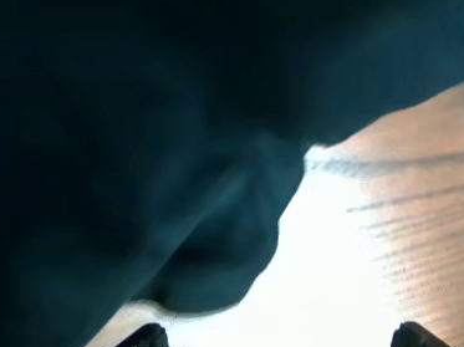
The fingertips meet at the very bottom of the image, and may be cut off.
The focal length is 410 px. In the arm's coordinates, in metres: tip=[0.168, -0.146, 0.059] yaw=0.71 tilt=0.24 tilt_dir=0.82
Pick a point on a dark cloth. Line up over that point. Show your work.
Dark cloth: at (111, 106)
Going straight down, the gripper lands at: (241, 232)
Error right in the image ≈ -0.037 m
Error up in the image ≈ 0.046 m
Image right, in the arm's axes = (cos(yaw), sin(yaw)) = (cos(0.71), sin(0.71)) = (0.758, 0.652)
Image up, in the arm's axes = (-sin(yaw), cos(yaw)) = (-0.652, 0.758)
Move = error right × image right + error up × image up = -0.037 × (0.758, 0.652) + 0.046 × (-0.652, 0.758) = (-0.058, 0.011) m
Target = tip + move = (0.168, -0.146) + (-0.058, 0.011) = (0.110, -0.135) m
Length of the move = √((-0.058)² + 0.011²) = 0.059 m
Lined up before the move (within 0.02 m)? 0.059 ≥ 0.02, so no
